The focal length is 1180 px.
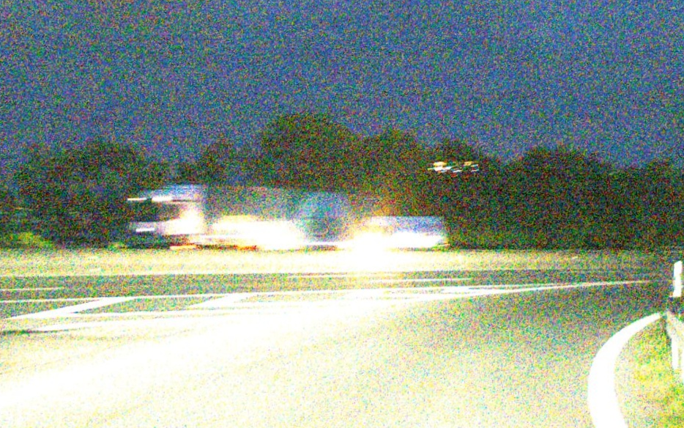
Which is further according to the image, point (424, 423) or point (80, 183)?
point (80, 183)

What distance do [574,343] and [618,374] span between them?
3.71 m

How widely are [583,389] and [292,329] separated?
635 cm

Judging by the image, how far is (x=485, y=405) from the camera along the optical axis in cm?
1117

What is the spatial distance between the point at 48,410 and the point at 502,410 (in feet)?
13.3

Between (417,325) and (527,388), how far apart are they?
300 inches

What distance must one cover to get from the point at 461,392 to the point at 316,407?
205cm

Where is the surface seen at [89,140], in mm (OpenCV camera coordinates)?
(-15847, -4421, 74983)

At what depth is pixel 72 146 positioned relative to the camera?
71695mm

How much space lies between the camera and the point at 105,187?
7646 cm

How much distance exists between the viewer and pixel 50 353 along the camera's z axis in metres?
13.7

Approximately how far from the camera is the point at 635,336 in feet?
65.7

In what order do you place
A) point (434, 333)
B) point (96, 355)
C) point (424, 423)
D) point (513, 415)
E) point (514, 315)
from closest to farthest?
1. point (424, 423)
2. point (513, 415)
3. point (96, 355)
4. point (434, 333)
5. point (514, 315)

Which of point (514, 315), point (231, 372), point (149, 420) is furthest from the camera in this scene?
point (514, 315)

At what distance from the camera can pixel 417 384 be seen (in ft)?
40.9

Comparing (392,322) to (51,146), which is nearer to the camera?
(392,322)

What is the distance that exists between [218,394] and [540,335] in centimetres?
957

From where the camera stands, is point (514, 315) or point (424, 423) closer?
point (424, 423)

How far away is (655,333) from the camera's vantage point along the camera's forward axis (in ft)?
69.2

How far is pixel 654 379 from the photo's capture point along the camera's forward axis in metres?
14.0

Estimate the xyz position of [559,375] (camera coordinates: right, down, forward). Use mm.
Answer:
(2577, 1826, 13924)

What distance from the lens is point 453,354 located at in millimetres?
15691

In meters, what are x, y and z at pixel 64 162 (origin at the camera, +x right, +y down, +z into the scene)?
(-16.41, -2.88, 70.39)
